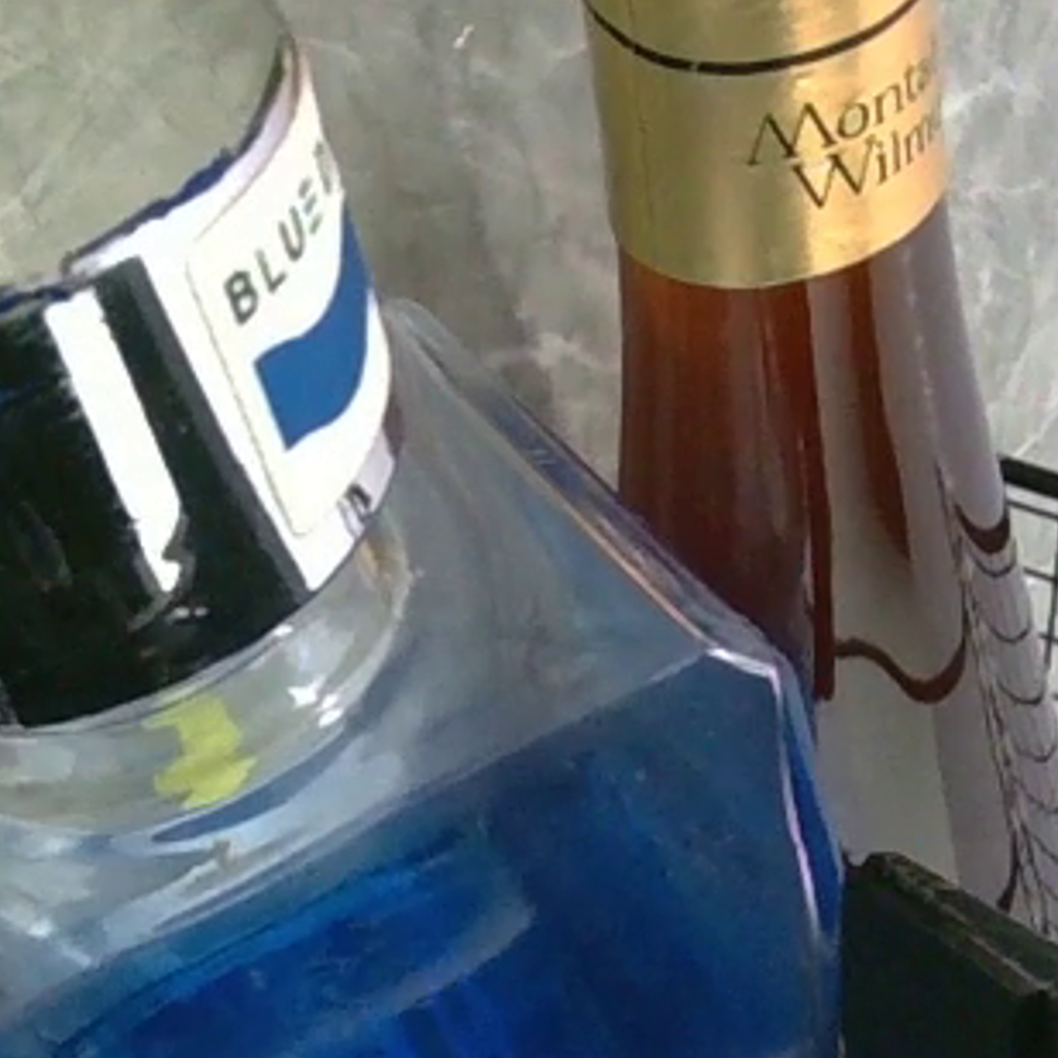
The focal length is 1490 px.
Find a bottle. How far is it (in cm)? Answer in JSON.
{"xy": [808, 448], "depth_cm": 14.3}
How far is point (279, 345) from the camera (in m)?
0.08
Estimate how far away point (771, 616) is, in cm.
15.7
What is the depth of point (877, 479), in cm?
14.8
